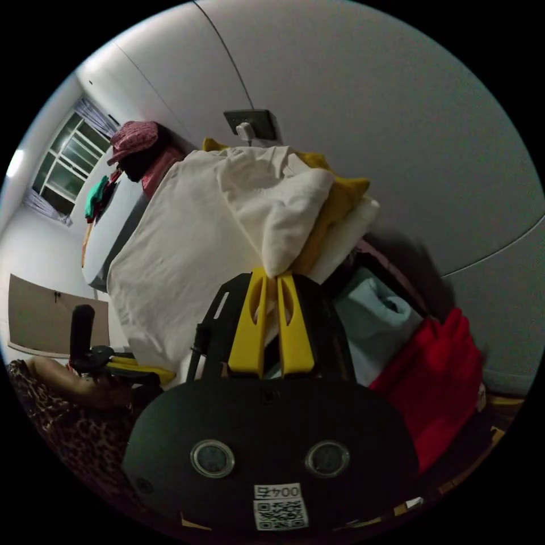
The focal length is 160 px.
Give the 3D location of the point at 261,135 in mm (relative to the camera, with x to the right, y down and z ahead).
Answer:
(-43, -502, 428)

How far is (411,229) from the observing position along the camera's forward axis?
0.357 m

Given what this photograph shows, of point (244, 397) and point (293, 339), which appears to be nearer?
point (244, 397)

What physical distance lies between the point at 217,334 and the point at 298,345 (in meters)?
0.039

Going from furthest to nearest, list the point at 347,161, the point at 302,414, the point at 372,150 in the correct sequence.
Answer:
the point at 347,161 → the point at 372,150 → the point at 302,414

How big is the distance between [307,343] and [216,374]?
0.139 ft

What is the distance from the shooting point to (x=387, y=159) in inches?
9.84

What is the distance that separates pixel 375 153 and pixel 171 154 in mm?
1456

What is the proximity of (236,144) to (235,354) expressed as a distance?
85.2 cm

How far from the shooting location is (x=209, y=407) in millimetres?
40

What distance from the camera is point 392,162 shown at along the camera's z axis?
24.5cm

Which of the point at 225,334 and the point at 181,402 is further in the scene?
the point at 225,334

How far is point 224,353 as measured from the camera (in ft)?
0.210

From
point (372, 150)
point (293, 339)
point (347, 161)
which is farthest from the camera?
point (347, 161)

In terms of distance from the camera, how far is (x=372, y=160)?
0.284 meters

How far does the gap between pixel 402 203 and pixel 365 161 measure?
5.97 inches

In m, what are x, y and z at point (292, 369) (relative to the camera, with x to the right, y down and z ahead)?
(0.008, 0.039, 0.060)

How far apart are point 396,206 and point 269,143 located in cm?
48.1

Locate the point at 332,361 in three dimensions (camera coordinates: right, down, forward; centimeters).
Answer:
(2.6, 3.7, 6.2)

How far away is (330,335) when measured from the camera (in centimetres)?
7.3

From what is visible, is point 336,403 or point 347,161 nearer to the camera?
point 336,403

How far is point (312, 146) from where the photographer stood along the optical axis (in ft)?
1.209
